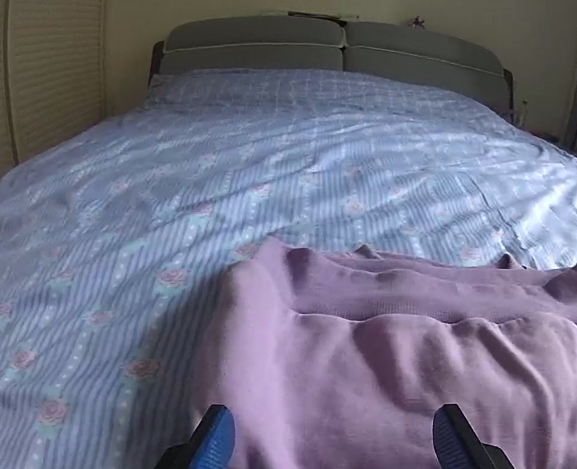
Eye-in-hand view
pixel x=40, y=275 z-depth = 29.0 centimetres.
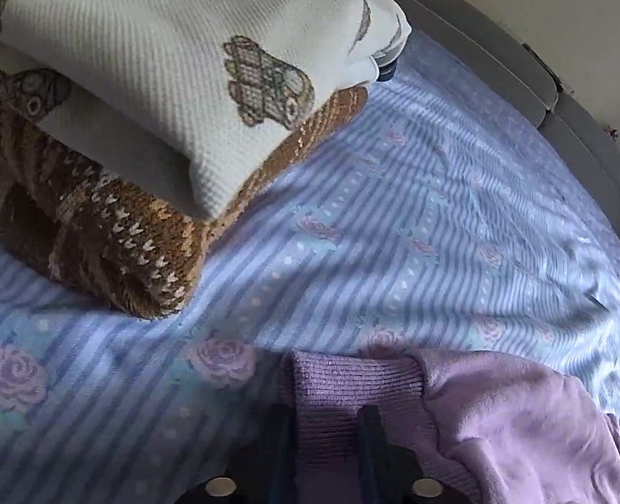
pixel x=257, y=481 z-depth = 7.2 centimetres.
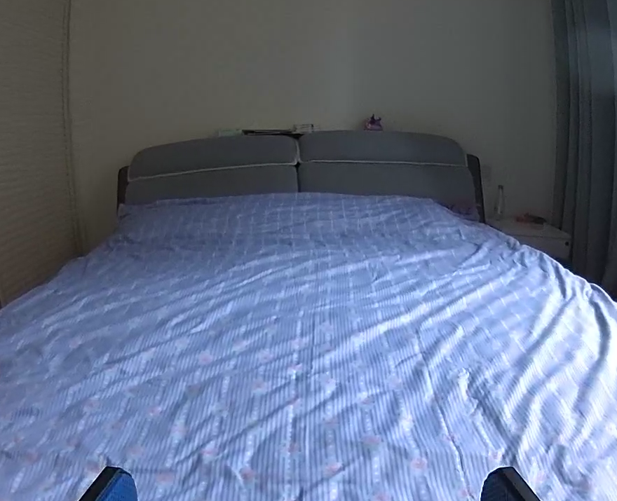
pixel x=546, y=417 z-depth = 51.4 centimetres.
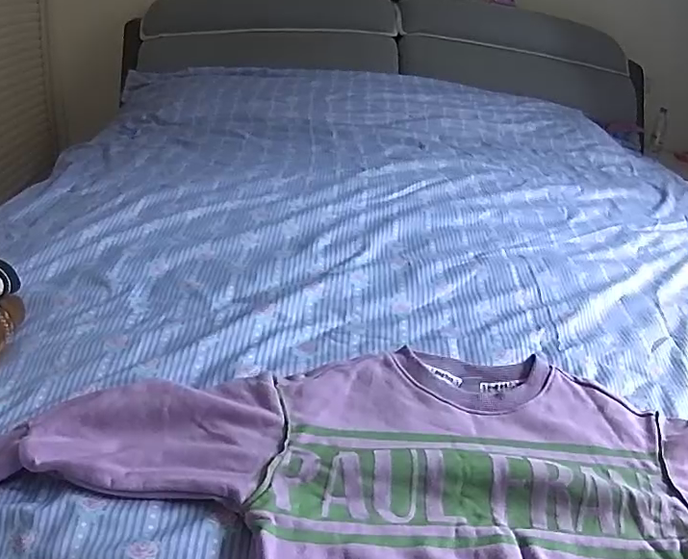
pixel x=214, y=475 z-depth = 42.4 centimetres.
